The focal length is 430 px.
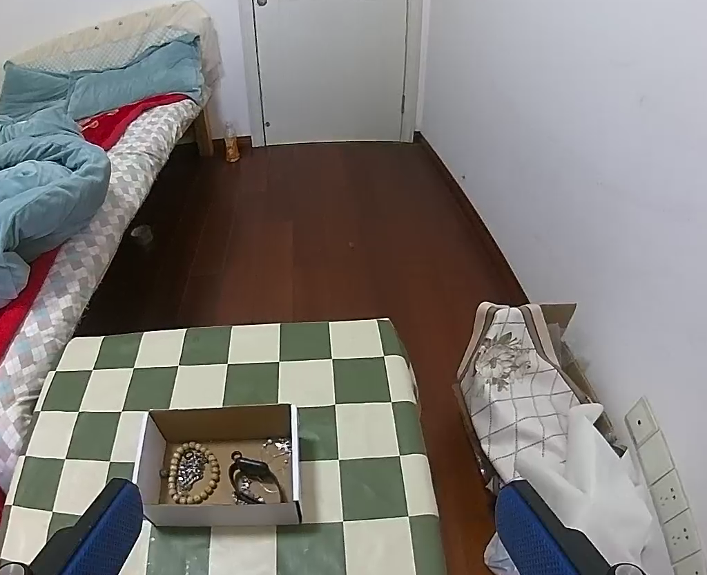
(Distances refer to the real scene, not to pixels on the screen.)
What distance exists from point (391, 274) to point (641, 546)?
1.150m

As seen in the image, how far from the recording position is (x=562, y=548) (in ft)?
0.238

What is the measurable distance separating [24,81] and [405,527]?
271.7 cm

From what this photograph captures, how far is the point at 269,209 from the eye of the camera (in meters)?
1.820

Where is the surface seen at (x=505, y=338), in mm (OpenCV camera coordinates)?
(328, 100, 874)

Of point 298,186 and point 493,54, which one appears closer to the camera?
point 493,54

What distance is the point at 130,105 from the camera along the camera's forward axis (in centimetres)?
160.2

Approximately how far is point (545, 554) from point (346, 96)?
2.475 metres

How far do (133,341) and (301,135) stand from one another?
79.92 inches

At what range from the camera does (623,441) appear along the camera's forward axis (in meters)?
0.772

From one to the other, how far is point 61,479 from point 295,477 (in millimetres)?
338

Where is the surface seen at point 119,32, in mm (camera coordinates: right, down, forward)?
(-1171, -1433, 1720)

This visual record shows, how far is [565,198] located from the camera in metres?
1.054

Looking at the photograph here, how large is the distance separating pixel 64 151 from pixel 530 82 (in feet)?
4.346

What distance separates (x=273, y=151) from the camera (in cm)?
234.4

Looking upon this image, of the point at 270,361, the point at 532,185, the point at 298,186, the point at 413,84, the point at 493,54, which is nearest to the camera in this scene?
the point at 270,361

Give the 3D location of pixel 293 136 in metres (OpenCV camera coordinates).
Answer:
(-0.333, -0.901, 2.393)

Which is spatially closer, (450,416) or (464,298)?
(450,416)

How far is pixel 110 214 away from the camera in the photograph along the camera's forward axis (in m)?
0.953

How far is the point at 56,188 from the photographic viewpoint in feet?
2.152

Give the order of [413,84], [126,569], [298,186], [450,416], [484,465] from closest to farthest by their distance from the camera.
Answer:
[126,569] → [484,465] → [450,416] → [298,186] → [413,84]

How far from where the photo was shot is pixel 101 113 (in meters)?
1.605

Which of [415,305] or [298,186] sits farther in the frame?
[298,186]
